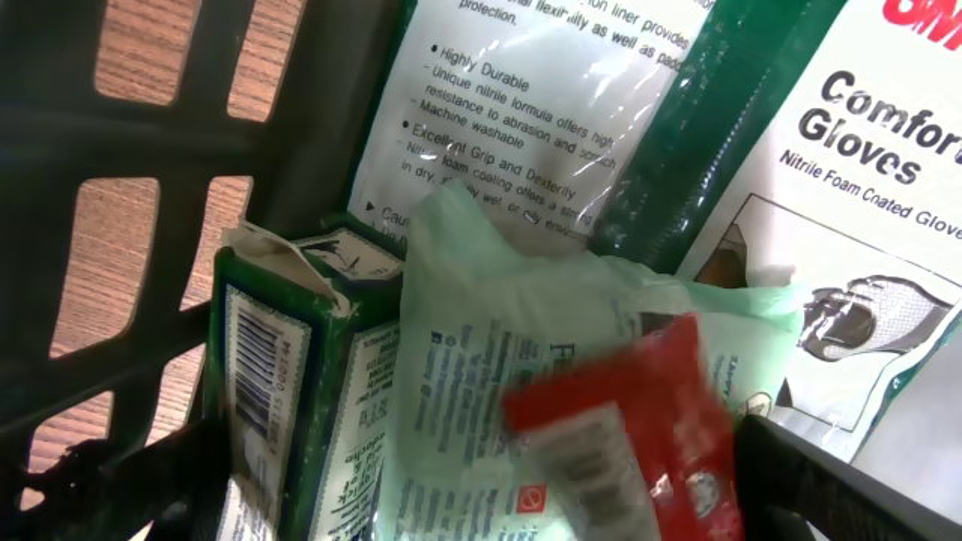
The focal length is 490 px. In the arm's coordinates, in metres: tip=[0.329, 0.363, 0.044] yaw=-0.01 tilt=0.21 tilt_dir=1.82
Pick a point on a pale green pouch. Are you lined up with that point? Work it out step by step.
Pale green pouch: pixel (496, 325)
Going straight down, the gripper lands at: (478, 443)
Gap right in the picture ≈ 0.003 m
Gap up in the picture ≈ 0.030 m
Picture right, in the arm's axes = (cos(yaw), sin(yaw)) = (cos(-0.01), sin(-0.01)) = (1.000, -0.010)
Picture up, in the arm's axes = (-sin(yaw), cos(yaw)) = (0.010, 1.000)
Move = gap right × picture right + gap up × picture up = 0.003 × (1.000, -0.010) + 0.030 × (0.010, 1.000) = (0.003, 0.030) m
Goal = tip + move = (0.329, 0.363) + (0.003, 0.030) = (0.332, 0.393) m
Distance to move = √(0.003² + 0.030²) = 0.030 m
Lined up (within 0.02 m)? 0.030 ≥ 0.02, so no
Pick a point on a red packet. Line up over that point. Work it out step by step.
Red packet: pixel (639, 436)
Going straight down, the gripper lands at: (478, 443)
Gap right in the picture ≈ 0.025 m
Gap up in the picture ≈ 0.015 m
Picture right, in the arm's axes = (cos(yaw), sin(yaw)) = (cos(-0.01), sin(-0.01)) = (1.000, -0.010)
Picture up, in the arm's axes = (-sin(yaw), cos(yaw)) = (0.010, 1.000)
Move = gap right × picture right + gap up × picture up = 0.025 × (1.000, -0.010) + 0.015 × (0.010, 1.000) = (0.025, 0.015) m
Goal = tip + move = (0.329, 0.363) + (0.025, 0.015) = (0.354, 0.378) m
Distance to move = √(0.025² + 0.015²) = 0.029 m
Lined up before moving (within 0.02 m)? 0.029 ≥ 0.02, so no
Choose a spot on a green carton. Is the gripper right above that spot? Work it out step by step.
Green carton: pixel (286, 398)
Going straight down, the gripper lands at: (478, 443)
Gap right in the picture ≈ -0.028 m
Gap up in the picture ≈ 0.020 m
Picture right, in the arm's axes = (cos(yaw), sin(yaw)) = (cos(-0.01), sin(-0.01)) = (1.000, -0.010)
Picture up, in the arm's axes = (-sin(yaw), cos(yaw)) = (0.010, 1.000)
Move = gap right × picture right + gap up × picture up = -0.028 × (1.000, -0.010) + 0.020 × (0.010, 1.000) = (-0.028, 0.020) m
Goal = tip + move = (0.329, 0.363) + (-0.028, 0.020) = (0.301, 0.383) m
Distance to move = √((-0.028)² + 0.020²) = 0.034 m
Lined up (within 0.02 m)? 0.034 ≥ 0.02, so no
